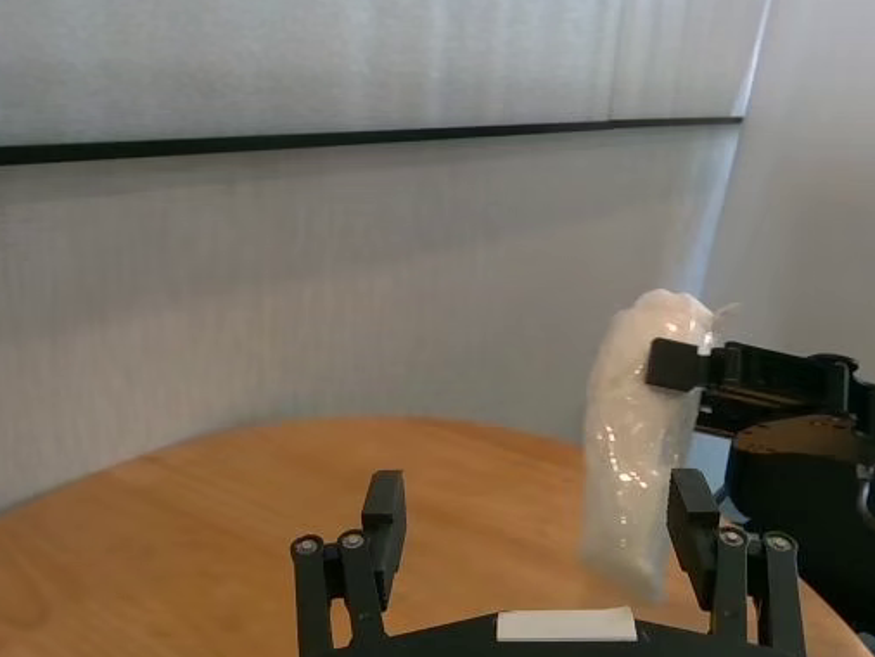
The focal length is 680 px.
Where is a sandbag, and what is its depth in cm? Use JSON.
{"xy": [640, 453], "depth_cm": 26.7}
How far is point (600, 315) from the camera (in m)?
1.051
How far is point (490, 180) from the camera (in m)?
0.763
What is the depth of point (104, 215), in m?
0.468
